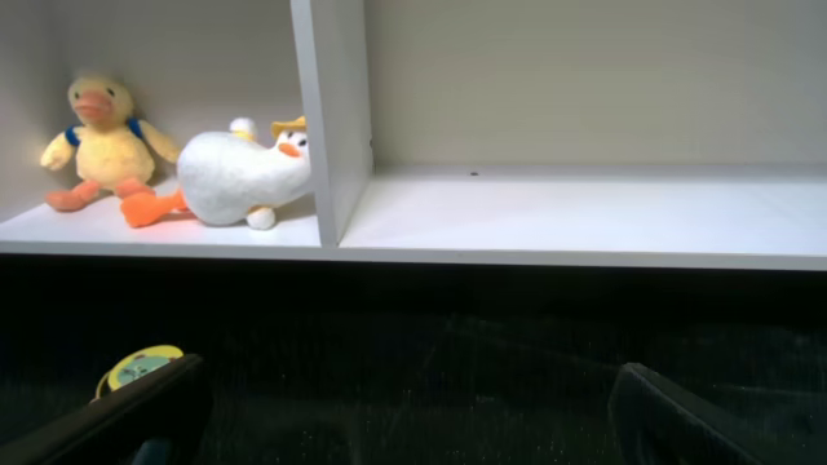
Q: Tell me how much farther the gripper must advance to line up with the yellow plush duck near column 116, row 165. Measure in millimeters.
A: Looks like 308 mm.
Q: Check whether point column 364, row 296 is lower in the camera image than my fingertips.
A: No.
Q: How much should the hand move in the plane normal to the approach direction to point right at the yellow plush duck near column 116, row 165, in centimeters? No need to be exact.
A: Move the gripper 29 cm left and 6 cm down.
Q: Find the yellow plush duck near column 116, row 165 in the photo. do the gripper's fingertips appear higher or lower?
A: In the photo, the gripper's fingertips appear lower than the yellow plush duck near column 116, row 165.
